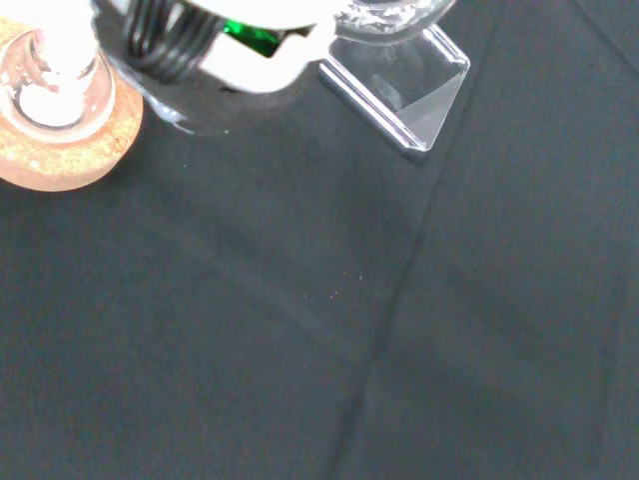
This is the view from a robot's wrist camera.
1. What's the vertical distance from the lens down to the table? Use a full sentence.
The camera is 304 mm above the table.
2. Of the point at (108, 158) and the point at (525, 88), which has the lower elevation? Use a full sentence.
Of the point at (108, 158) and the point at (525, 88), the point at (525, 88) is lower.
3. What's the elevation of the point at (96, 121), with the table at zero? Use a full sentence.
The point at (96, 121) is 31 mm above the table.
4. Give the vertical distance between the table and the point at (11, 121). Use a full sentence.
Relative to the table, the height of the point at (11, 121) is 29 mm.
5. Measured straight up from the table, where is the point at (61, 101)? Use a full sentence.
Measured up from the table, the point at (61, 101) is at 40 mm.
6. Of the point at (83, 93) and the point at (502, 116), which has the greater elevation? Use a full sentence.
Of the point at (83, 93) and the point at (502, 116), the point at (83, 93) is higher.
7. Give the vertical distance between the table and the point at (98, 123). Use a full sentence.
The point at (98, 123) is 30 mm above the table.
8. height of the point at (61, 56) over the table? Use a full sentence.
The point at (61, 56) is 77 mm above the table.
